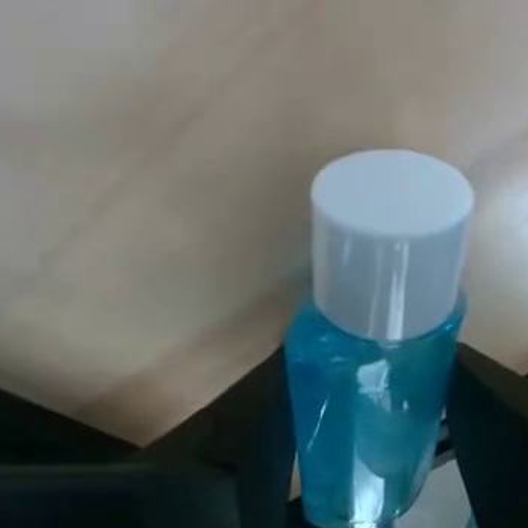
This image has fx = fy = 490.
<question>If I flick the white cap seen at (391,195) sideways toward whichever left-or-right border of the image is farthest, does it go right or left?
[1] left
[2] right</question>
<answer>1</answer>
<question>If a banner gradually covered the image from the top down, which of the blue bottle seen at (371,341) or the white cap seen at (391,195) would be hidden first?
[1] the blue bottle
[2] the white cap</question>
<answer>2</answer>
